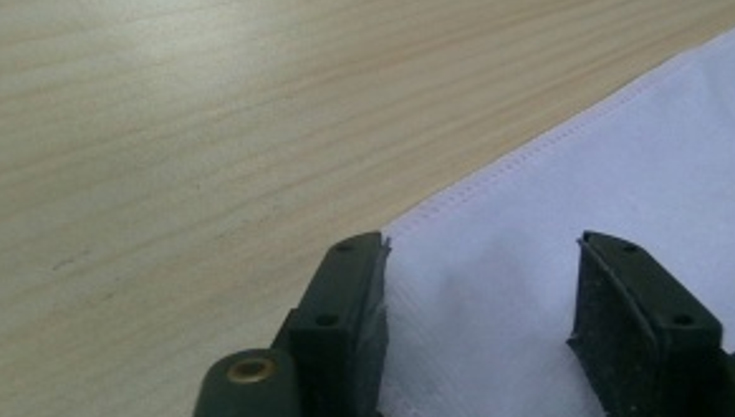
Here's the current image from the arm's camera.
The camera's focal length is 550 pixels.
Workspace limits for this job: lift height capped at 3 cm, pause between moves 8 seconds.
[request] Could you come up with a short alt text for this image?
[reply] Black gripper fingers reach over the corner of a pale cloth on a wood-grain surface.
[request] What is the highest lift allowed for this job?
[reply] 3 cm
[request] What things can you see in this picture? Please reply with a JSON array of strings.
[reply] ["pale white-lavender cloth", "light wood-grain surface", "two black gripper fingers"]
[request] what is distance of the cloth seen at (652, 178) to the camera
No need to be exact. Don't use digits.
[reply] sixteen centimetres
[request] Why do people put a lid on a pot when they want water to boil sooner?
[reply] A lid traps heat and steam, so the water warms up faster.
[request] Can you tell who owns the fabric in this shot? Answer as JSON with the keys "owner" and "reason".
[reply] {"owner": null, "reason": "The photo can't show who owns it."}
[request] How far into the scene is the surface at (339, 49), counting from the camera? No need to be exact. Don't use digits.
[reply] seventeen centimetres
